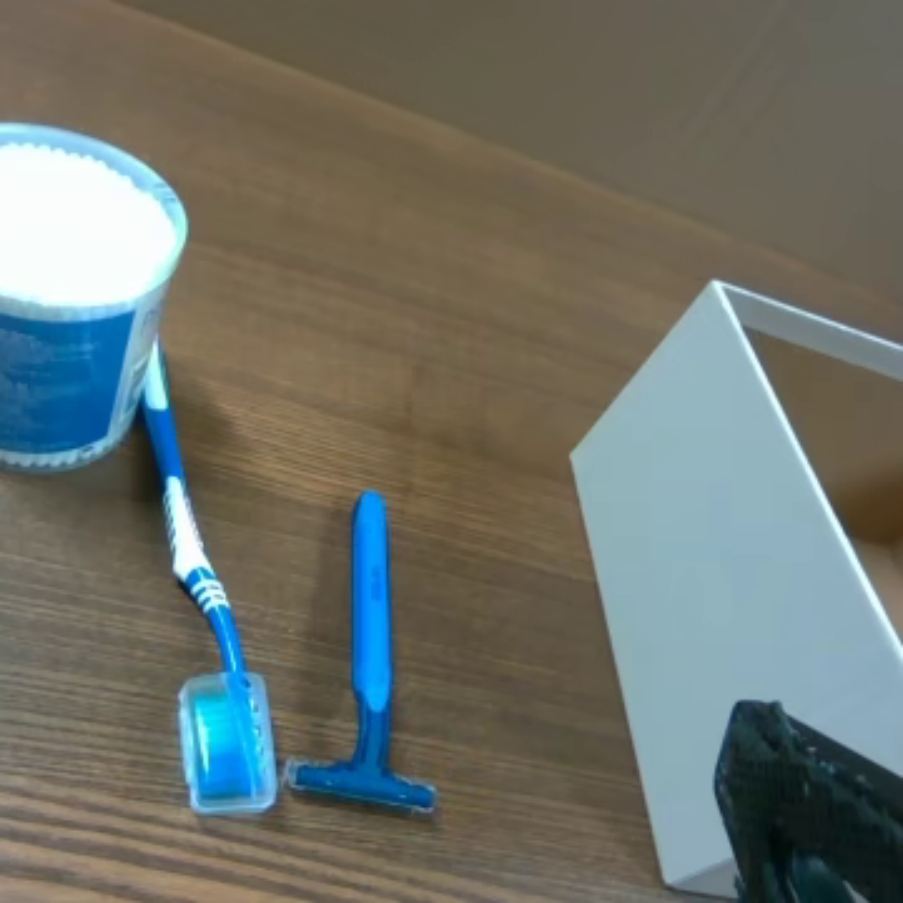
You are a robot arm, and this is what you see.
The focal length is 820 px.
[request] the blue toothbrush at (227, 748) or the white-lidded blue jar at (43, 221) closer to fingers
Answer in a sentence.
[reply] It would be the blue toothbrush.
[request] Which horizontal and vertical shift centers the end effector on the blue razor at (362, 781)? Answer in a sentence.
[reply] 0.3 inches to the right and 4.5 inches down should do it.
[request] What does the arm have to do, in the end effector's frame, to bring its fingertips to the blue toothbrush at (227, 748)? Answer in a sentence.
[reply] Using the gripper's own axes, the move from the fingertips to the blue toothbrush at (227, 748) is 1.1 inches to the left, 3.9 inches down and 3.7 inches forward.
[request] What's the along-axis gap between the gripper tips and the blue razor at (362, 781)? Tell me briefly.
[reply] Around 3.8 inches to go.
